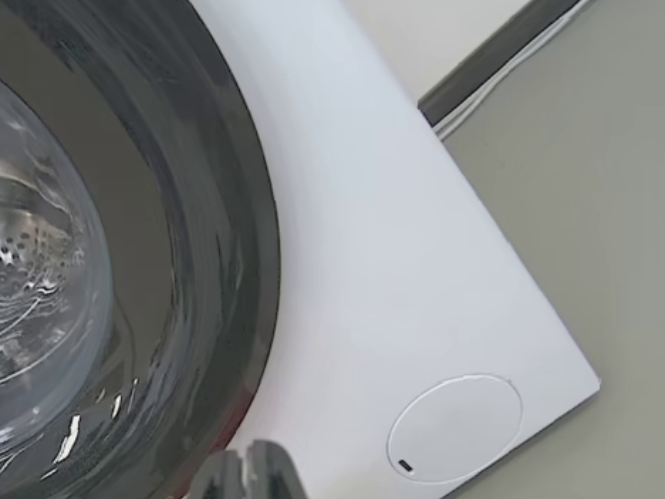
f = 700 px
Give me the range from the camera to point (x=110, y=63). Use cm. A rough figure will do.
That's 37 cm.
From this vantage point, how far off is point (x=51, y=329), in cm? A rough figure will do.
46 cm or so.
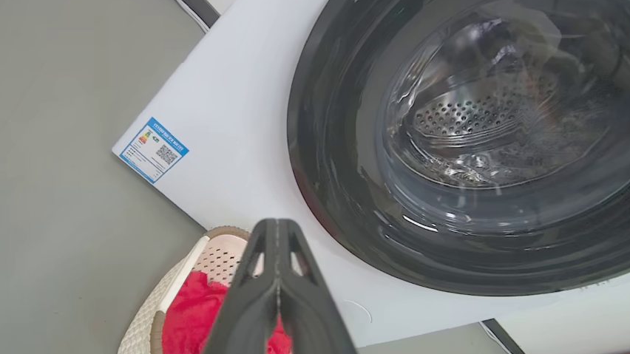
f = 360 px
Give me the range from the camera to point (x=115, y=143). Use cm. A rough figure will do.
That's 55 cm.
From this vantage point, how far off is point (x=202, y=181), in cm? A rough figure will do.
53 cm or so.
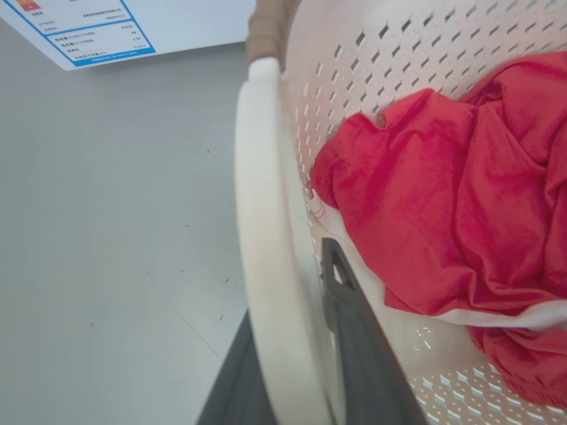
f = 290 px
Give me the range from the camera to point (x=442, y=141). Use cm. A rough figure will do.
That's 19 cm.
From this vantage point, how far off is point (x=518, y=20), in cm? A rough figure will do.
15 cm or so.
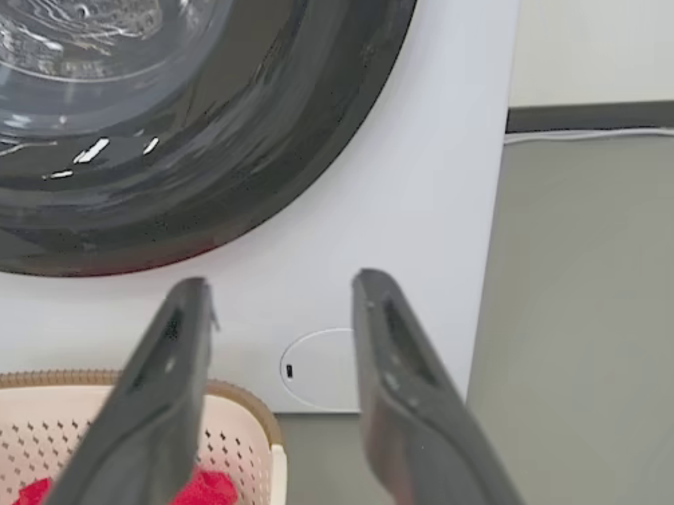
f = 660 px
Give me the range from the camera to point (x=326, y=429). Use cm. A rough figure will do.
That's 66 cm.
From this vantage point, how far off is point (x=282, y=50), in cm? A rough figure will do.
40 cm or so.
